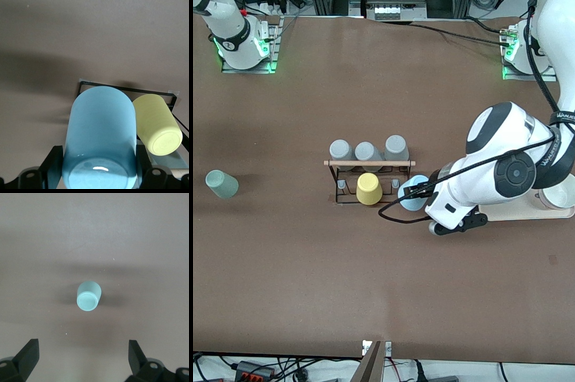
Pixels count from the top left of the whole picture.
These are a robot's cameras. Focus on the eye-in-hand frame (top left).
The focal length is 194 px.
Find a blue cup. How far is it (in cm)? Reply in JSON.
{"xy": [100, 144], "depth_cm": 13.6}
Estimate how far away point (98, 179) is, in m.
0.132
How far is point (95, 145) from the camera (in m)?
0.135
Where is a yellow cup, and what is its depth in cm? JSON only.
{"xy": [157, 126], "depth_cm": 29.0}
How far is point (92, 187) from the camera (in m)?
0.134
